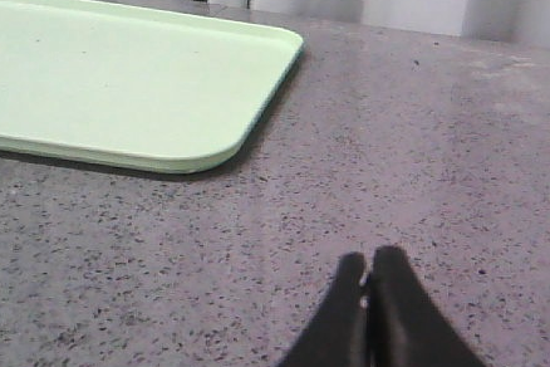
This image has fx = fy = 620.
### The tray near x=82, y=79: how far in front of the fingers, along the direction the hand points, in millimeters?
303 mm

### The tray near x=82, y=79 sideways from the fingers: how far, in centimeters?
left: 19.6 cm

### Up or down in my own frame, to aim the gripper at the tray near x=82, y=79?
down

